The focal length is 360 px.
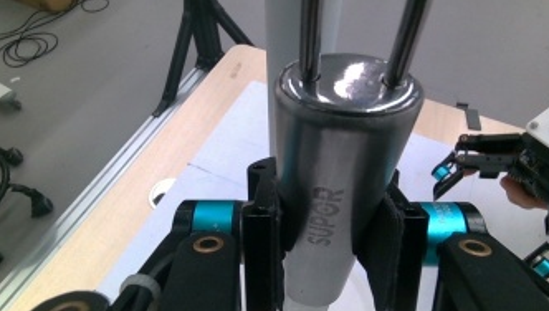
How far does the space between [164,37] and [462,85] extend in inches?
52.67

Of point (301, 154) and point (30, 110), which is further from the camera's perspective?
point (30, 110)

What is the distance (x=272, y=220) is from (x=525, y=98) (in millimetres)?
1707

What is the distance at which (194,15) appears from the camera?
1.309 metres

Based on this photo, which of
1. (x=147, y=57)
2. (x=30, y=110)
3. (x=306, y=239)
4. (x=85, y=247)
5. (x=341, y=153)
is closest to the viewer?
(x=341, y=153)

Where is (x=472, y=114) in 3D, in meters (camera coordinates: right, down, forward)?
(0.328, -0.067, 0.586)

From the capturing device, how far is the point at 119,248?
17.96 inches

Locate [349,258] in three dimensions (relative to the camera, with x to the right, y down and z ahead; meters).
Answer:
(0.021, 0.029, 0.098)

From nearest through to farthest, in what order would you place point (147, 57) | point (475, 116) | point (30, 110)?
point (475, 116) → point (30, 110) → point (147, 57)

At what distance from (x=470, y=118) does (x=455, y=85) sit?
102.2 cm

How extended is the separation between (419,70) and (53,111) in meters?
1.511

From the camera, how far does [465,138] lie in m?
0.351

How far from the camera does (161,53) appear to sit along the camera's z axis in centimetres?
163.7

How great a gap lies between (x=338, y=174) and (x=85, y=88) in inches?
66.06

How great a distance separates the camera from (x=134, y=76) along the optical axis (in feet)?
5.101

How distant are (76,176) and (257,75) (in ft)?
3.072

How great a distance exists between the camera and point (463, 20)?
1722 millimetres

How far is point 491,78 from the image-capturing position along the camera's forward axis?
4.910 feet

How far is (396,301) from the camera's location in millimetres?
82

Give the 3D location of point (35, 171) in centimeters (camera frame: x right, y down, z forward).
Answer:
(-84.7, 5.7, 128.8)

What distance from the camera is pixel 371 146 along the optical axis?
0.068 metres

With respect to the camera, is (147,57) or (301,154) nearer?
(301,154)

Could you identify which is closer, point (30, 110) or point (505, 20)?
point (30, 110)
